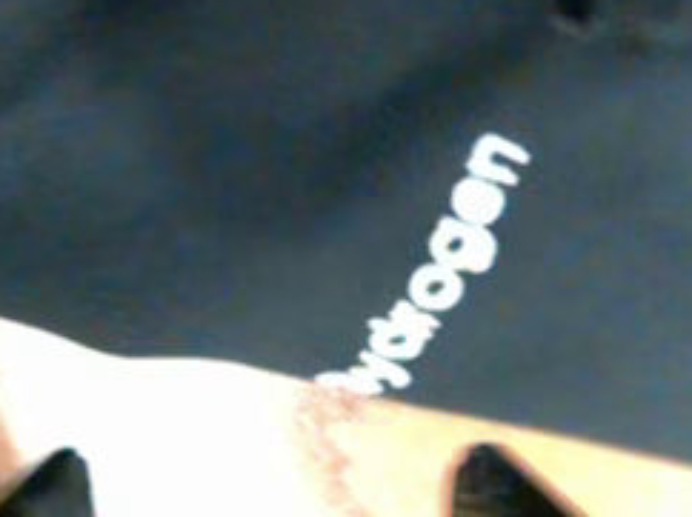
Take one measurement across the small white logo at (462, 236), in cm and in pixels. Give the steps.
Real size ≈ 6.1 cm
Edges: (355, 393), (523, 148)
Size in the image = √((523 − 355)² + (393 − 148)²) = 297 px
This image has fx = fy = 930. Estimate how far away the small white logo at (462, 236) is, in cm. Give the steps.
Depth = focal length × real size / size in the image = 930 × 6.1 / 297 = 19.1 cm
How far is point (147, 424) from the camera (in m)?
0.189
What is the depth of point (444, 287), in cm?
18.3
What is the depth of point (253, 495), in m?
0.199
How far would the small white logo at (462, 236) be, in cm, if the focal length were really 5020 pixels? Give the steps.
Depth = focal length × real size / size in the image = 5020 × 6.1 / 297 = 103.1 cm
